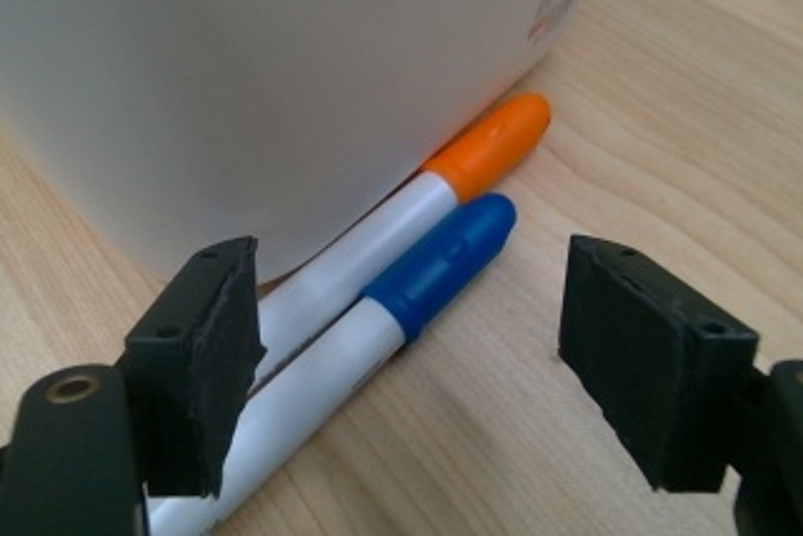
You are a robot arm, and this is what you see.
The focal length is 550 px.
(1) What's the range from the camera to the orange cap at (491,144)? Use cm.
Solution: about 15.0 cm
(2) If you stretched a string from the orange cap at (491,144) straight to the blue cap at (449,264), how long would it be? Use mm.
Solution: about 40 mm
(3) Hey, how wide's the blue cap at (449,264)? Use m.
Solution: about 0.015 m
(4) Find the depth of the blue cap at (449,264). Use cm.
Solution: about 13.2 cm
